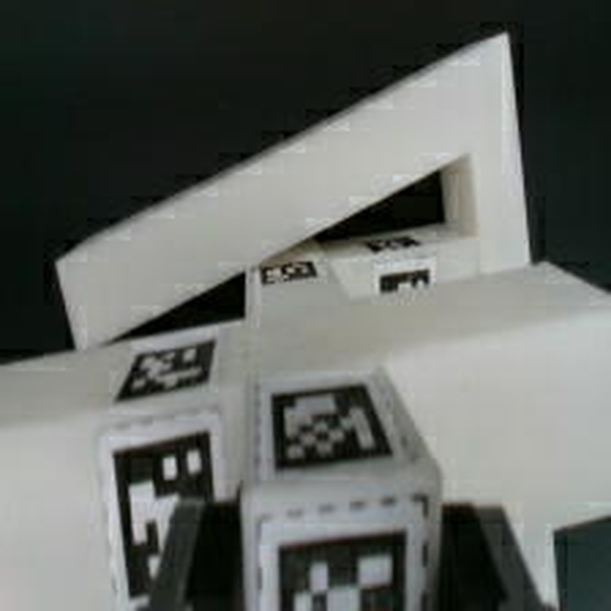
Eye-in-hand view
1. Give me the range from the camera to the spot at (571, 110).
19.8 cm.
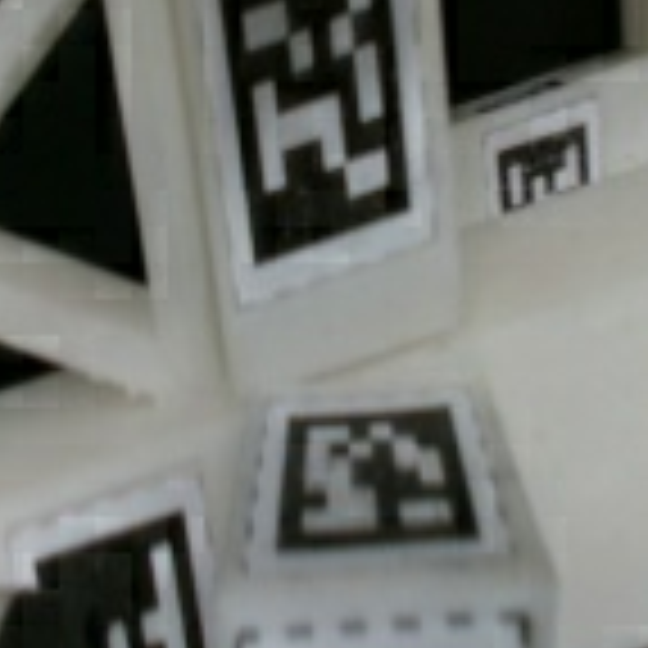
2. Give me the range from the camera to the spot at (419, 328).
9.3 cm.
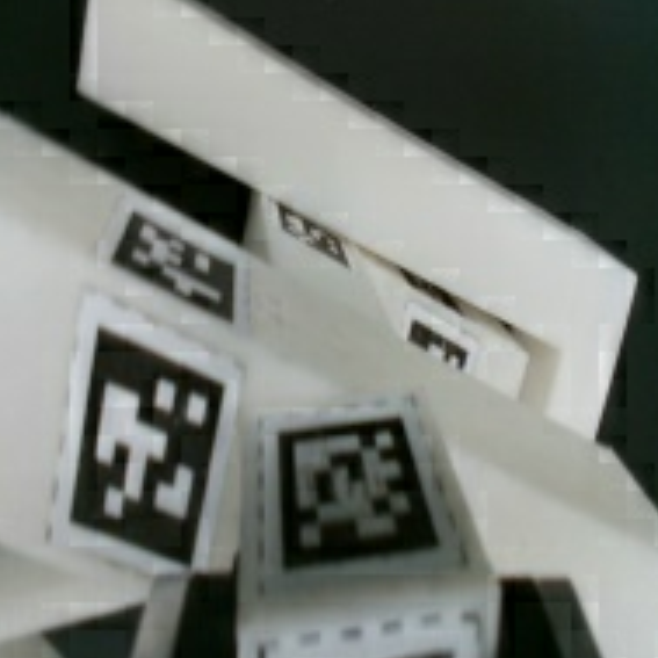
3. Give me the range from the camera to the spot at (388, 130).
16.1 cm.
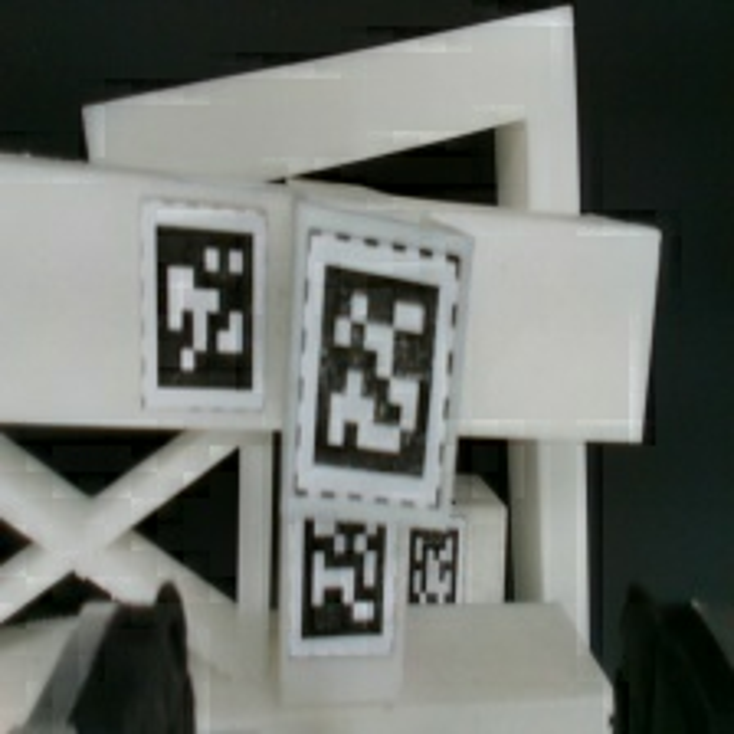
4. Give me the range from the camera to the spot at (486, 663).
14.5 cm.
